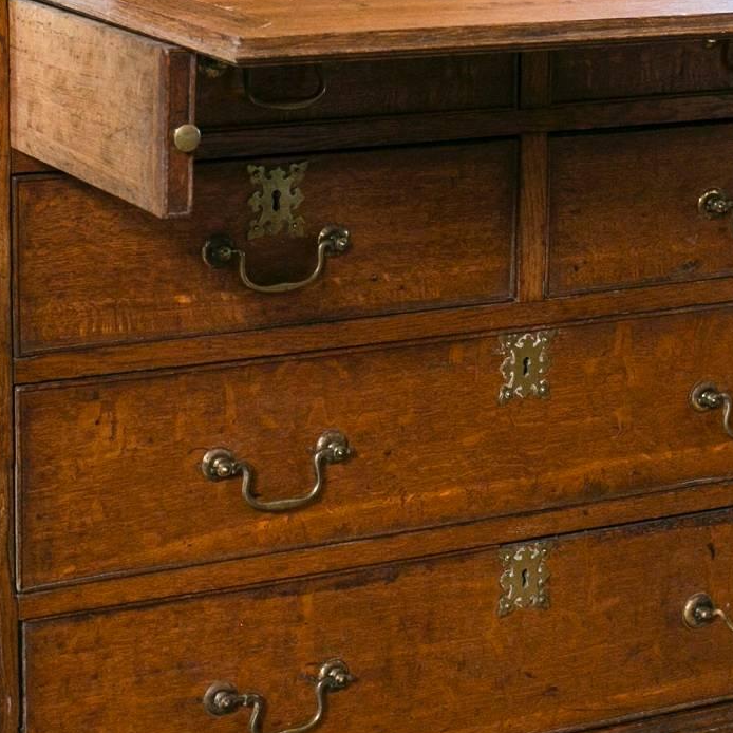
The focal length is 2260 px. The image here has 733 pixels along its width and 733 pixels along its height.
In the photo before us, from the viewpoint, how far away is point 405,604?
2.35m

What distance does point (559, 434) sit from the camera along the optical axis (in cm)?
237

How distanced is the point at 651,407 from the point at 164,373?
21.9 inches

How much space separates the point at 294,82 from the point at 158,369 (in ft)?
0.98

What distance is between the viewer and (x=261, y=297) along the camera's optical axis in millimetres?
2196

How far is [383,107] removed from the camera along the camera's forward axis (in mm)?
2203

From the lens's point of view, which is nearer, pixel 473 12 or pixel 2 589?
pixel 473 12

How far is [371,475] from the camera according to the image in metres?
2.29

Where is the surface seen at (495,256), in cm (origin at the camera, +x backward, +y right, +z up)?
(-229, 13, 11)

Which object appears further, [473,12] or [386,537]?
[386,537]

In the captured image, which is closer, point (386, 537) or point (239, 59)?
point (239, 59)

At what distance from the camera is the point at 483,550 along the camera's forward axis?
2.37m

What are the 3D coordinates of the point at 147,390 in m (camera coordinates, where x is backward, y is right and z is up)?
(-2.17, -0.21, -0.02)

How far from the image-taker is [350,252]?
2220 millimetres

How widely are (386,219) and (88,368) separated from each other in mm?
326

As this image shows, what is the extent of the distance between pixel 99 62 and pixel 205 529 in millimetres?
540

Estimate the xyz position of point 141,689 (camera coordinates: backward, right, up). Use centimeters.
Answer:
(-224, -22, -31)

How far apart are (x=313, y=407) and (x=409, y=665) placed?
0.31 m

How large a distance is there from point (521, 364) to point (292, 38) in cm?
73

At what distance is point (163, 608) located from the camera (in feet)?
7.32

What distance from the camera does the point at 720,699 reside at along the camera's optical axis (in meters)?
2.55
